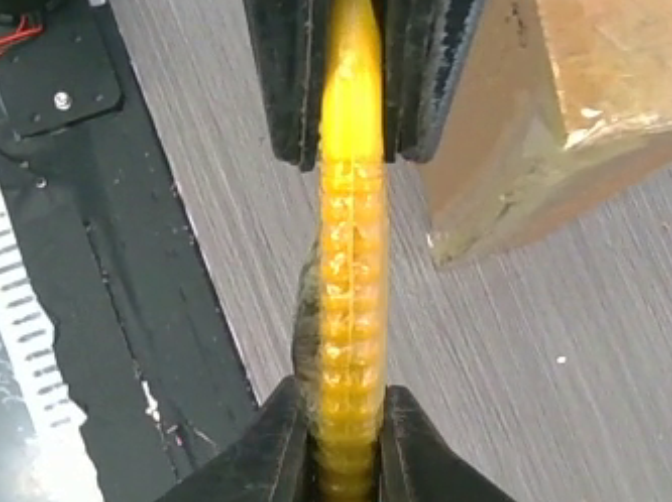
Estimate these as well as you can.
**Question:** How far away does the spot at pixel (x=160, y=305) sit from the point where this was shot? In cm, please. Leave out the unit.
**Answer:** 49.1

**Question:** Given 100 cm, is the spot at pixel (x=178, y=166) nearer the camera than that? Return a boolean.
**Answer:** True

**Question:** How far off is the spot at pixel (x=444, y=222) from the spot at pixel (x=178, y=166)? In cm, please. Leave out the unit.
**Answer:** 17.1

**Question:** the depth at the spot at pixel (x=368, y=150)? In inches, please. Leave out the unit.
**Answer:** 4.1

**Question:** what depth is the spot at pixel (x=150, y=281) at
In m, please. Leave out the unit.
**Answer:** 0.492

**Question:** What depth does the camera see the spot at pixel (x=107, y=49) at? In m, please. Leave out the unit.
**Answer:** 0.512

